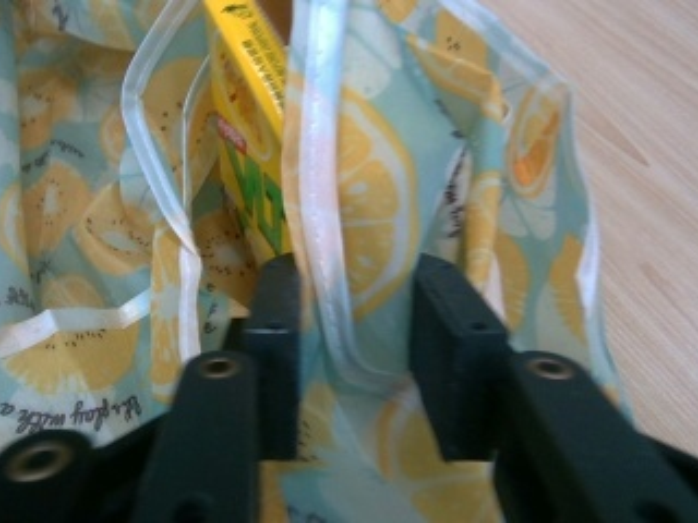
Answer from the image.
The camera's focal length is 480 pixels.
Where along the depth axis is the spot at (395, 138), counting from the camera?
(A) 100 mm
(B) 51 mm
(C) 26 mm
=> A
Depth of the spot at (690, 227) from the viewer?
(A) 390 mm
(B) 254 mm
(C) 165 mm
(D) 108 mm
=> B
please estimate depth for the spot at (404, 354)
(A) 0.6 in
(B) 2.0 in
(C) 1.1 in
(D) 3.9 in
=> D
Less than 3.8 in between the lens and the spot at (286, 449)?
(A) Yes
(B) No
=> A
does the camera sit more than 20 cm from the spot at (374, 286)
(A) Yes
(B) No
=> B
